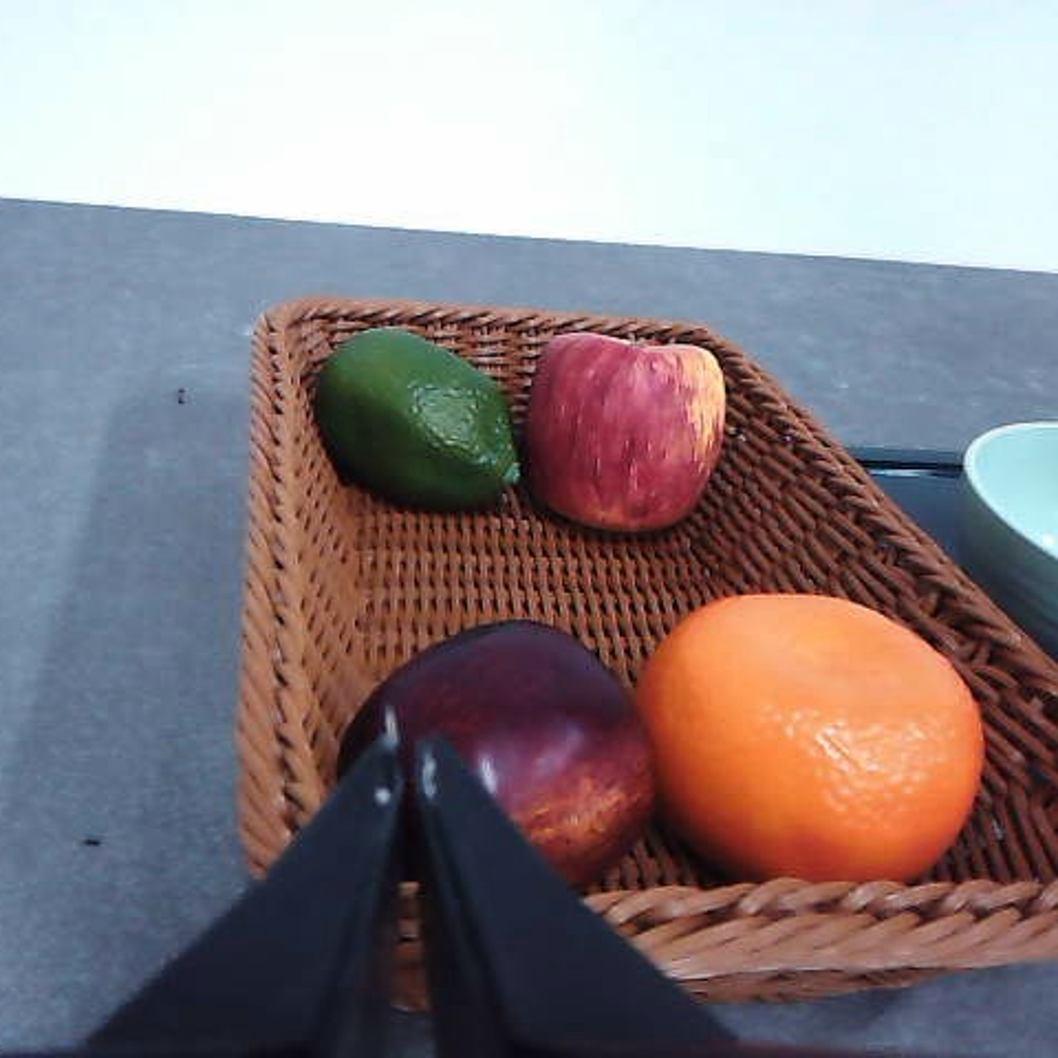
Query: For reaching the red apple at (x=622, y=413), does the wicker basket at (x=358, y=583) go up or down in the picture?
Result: up
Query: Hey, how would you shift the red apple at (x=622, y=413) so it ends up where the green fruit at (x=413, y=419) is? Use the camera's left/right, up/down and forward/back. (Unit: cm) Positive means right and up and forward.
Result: [-7.0, -0.1, 1.2]
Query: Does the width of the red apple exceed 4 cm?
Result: Yes.
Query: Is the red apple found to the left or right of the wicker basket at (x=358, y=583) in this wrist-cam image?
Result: right
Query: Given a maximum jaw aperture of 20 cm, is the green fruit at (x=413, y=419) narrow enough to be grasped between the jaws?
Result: Yes.
